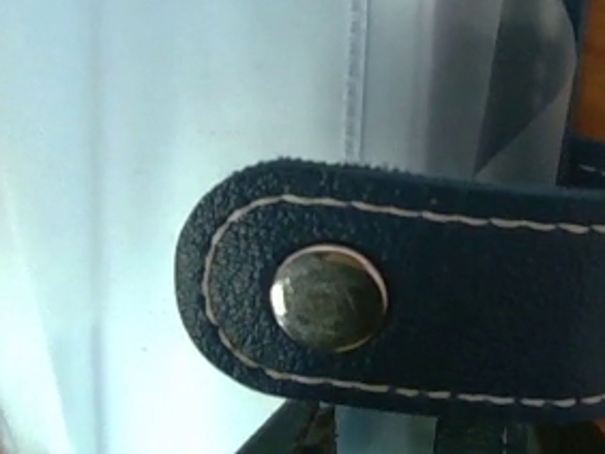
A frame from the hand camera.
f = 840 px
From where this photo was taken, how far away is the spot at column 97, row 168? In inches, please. Roughly 4.1 inches.
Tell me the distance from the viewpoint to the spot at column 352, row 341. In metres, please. About 0.073 metres from the camera.
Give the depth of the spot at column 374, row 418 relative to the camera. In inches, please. About 3.7 inches from the camera.
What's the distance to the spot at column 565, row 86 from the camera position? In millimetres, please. It's 79 millimetres away.
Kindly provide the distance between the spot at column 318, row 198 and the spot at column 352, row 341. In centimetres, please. Best guess: 1.3 centimetres.
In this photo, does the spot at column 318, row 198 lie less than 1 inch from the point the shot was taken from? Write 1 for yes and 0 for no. 0
